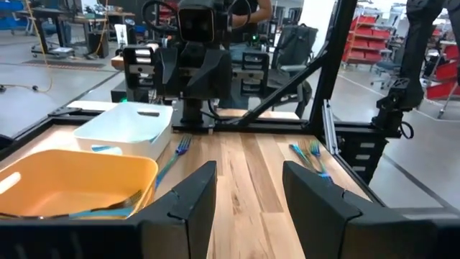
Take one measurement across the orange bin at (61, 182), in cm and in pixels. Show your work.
Real size ~ 9.4 cm
Edges: (79, 152), (79, 211)
Size in the image = 211 - 152 = 59 px
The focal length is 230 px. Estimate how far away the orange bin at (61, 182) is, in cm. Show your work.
Distance = focal length * real size / size in the image = 230 * 9.4 / 59 = 36.6 cm
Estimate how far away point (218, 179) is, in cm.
47.0
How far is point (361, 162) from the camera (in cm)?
73.5
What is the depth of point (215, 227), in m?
0.361
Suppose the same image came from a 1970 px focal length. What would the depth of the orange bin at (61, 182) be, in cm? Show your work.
Distance = focal length * real size / size in the image = 1970 * 9.4 / 59 = 313.9 cm
